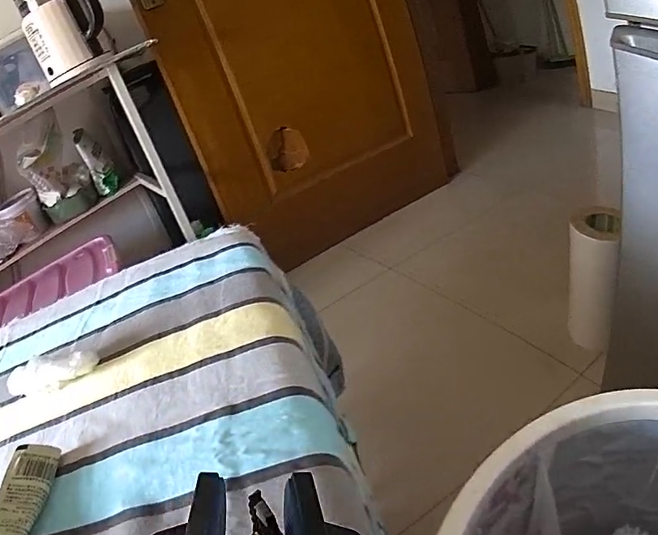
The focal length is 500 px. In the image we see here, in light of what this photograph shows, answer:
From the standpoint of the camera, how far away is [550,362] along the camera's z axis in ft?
2.925

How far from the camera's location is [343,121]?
137.2cm

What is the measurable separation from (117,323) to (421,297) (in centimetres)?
87.2

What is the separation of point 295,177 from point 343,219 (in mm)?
199

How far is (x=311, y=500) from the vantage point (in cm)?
10.0

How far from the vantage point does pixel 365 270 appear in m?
1.313

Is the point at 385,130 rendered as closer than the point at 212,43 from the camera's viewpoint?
No

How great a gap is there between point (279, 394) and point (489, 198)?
1.390 metres

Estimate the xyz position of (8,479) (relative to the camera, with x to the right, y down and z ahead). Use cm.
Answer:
(-18.6, 11.8, 22.8)

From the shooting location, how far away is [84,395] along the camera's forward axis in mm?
307

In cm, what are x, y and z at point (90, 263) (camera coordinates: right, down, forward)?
(-52.7, -2.3, 102.9)

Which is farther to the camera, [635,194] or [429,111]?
[429,111]

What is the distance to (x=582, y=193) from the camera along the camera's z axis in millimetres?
1431

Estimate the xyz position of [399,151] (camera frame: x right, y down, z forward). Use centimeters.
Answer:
(22.2, -35.8, 150.3)

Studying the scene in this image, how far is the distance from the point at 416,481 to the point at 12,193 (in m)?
1.273

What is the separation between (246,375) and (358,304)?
3.019ft

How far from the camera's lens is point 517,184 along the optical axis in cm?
155.7

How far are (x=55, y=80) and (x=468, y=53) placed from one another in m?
2.312

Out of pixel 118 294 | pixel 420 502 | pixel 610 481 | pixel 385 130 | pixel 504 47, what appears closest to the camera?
pixel 610 481

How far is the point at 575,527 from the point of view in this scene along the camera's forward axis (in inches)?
11.27

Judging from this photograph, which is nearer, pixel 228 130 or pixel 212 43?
pixel 212 43

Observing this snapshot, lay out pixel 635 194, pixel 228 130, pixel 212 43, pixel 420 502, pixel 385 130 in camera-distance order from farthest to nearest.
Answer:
pixel 385 130, pixel 228 130, pixel 212 43, pixel 420 502, pixel 635 194

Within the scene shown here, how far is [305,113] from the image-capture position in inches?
51.20
